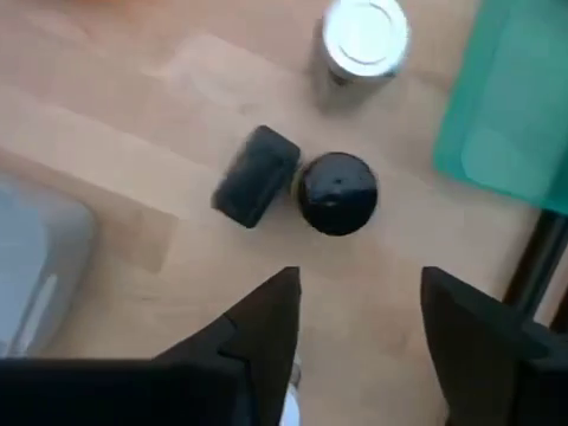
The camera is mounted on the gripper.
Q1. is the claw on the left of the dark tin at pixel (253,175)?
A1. no

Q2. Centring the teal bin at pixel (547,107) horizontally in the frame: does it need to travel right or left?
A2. left

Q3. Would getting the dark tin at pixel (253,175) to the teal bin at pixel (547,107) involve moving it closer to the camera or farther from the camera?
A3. farther

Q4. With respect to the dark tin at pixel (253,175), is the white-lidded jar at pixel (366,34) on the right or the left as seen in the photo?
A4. right

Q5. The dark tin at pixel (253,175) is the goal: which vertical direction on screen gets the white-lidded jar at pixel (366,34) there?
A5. down

